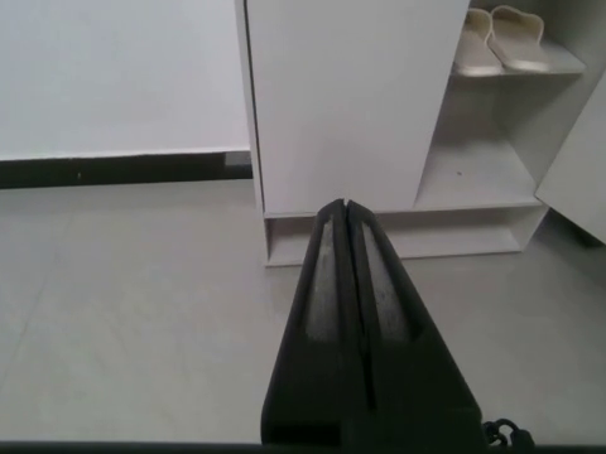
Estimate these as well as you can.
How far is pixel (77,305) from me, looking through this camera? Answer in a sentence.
In this image, the depth of pixel (77,305) is roughly 71.2 cm.
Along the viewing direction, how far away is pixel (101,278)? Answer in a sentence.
In this image, the depth of pixel (101,278) is roughly 74.8 cm.
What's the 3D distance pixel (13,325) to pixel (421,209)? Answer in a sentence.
Pixel (13,325) and pixel (421,209) are 70.0 cm apart.
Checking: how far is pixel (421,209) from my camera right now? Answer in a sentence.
In camera coordinates, pixel (421,209) has a depth of 68.4 cm.
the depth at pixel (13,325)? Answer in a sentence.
The camera sees pixel (13,325) at a depth of 68.8 cm.
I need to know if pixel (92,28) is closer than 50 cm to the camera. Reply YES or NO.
NO
